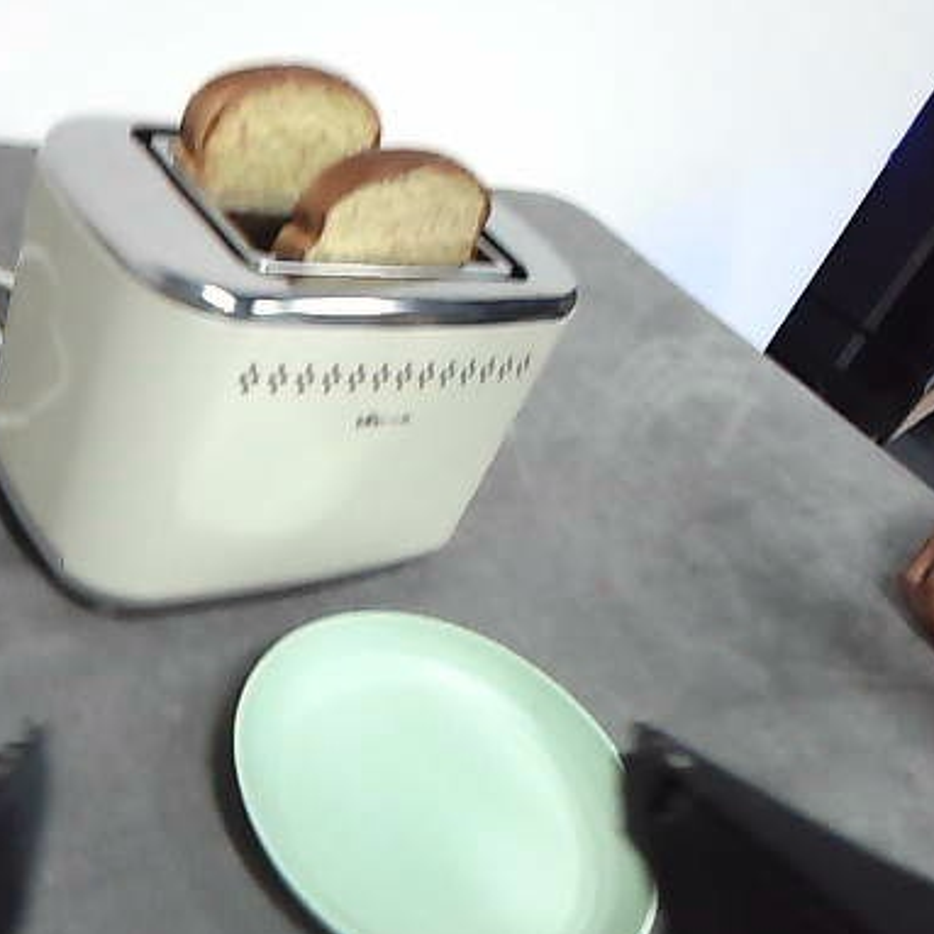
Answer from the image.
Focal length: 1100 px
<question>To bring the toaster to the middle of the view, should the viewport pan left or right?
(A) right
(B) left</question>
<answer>(B)</answer>
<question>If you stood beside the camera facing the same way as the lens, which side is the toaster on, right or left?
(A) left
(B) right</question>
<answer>(A)</answer>
